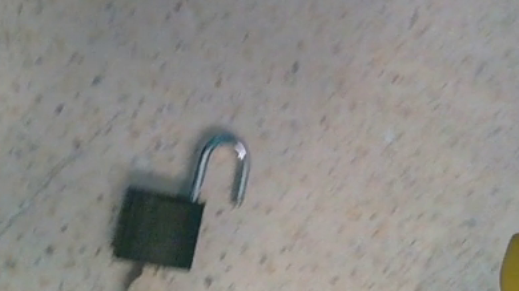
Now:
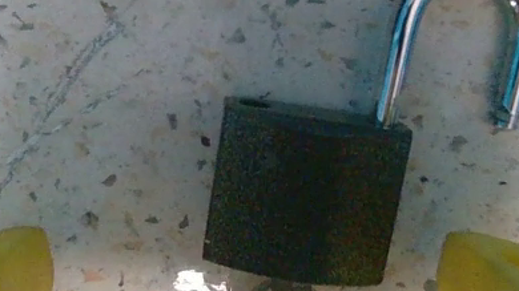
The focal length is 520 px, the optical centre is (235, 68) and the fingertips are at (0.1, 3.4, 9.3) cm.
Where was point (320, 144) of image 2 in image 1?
[171, 204]
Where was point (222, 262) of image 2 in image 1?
[124, 255]
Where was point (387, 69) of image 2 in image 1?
[196, 178]
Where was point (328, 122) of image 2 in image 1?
[174, 196]
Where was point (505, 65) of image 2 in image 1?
[237, 179]
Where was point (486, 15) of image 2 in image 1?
[230, 161]
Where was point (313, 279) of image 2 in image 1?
[165, 265]
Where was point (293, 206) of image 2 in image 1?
[157, 230]
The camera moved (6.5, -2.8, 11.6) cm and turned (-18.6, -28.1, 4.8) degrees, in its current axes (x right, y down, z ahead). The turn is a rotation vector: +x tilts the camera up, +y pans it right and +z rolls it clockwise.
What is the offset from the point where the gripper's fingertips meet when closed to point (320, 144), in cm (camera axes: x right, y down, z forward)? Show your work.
In image 1: (171, 204)
Lens distortion: small
Corrected for the turn = (171, 204) rotated by (18.6, 28.1, -4.8) degrees = (440, 26)
Disparity in x = 440 - 320 = 120 px
Pixels from centre = 440 - 235 = 205 px
Depth = (focal length * move right - pixels from centre * move ahead) / disparity = (520 * 6.5 - 205 * 11.6) / 120 = (3380 - 2378) / 120 = 1002 / 120 = 8.3 cm
Right of the camera = (x - centre x) * depth / focal length = (320 - 235) * 8.3 / 520 = 1.4 cm
Down from the camera = (y - centre y) * depth / focal length = (144 - 68) * 8.3 / 520 = 1.2 cm
From the fingertips = (right, down, depth) - fingertips = (1.4, 1.2, 8.3) - (0.1, 3.4, 9.3) = (1.3, -2.2, -1.0) cm
Between the fingers? no
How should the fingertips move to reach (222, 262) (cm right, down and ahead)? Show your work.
In image 1: (124, 255)
Lens distortion: small
Corrected for the turn = (124, 255) rotated by (18.6, 28.1, -4.8) degrees = (394, 75)
Disparity in y = 75 - 262 = -187 px
Pixels from centre = 75 - 68 = 7 px
Depth = (focal length * move down - pixels from centre * move ahead) / disparity = (520 * (-2.8) - 7 * 11.6) / (-187) = (-1456 - 81.2) / (-187) = -1537.2 / (-187) = 8.2 cm
Right of the camera = (x - centre x) * depth / focal length = (222 - 235) * 8.2 / 520 = -0.2 cm
Down from the camera = (y - centre y) * depth / focal length = (262 - 68) * 8.2 / 520 = 3.1 cm
From the fingertips = (right, down, depth) - fingertips = (-0.2, 3.1, 8.2) - (0.1, 3.4, 9.3) = (-0.3, -0.3, -1.1) cm
Between the fingers? yes
